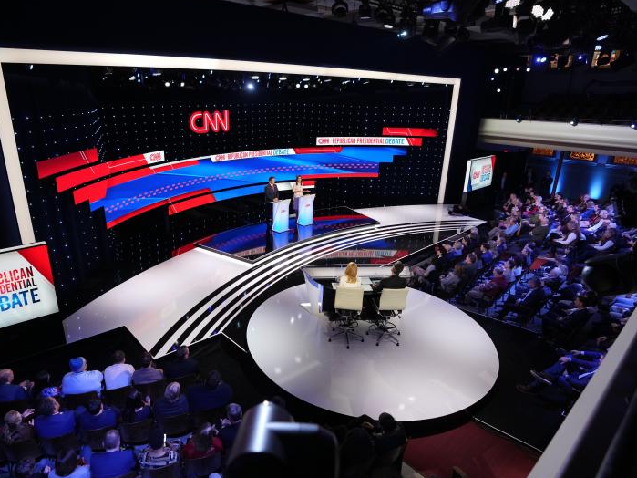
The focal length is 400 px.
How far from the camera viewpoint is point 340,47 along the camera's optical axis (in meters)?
9.20

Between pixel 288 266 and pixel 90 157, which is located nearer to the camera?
pixel 90 157

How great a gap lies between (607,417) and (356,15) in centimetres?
989

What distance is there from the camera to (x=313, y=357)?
205 inches

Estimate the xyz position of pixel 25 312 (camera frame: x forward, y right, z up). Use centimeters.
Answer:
(485, -379, -95)

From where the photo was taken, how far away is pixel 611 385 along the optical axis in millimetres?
1530

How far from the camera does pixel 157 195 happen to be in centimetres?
846

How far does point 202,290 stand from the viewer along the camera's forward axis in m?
7.01

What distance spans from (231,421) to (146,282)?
4501 millimetres

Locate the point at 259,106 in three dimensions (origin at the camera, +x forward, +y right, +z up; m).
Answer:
(10.22, -1.54, 3.39)

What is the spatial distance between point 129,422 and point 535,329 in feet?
18.9

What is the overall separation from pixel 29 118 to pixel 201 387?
4.39m

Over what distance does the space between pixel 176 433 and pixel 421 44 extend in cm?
1095

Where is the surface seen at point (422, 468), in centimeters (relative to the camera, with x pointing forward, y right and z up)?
(409, 101, -226)

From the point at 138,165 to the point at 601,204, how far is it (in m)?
15.5

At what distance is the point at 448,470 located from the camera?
4.09 metres

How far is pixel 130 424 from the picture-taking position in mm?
3338

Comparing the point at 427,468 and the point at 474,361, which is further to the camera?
the point at 474,361

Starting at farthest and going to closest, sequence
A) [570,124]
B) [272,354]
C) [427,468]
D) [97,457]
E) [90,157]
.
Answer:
[570,124] → [90,157] → [272,354] → [427,468] → [97,457]

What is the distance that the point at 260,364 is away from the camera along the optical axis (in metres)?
4.96

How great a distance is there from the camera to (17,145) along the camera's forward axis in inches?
197

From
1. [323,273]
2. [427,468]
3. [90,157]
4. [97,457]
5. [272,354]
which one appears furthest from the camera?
[323,273]

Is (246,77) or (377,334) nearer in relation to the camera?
(377,334)
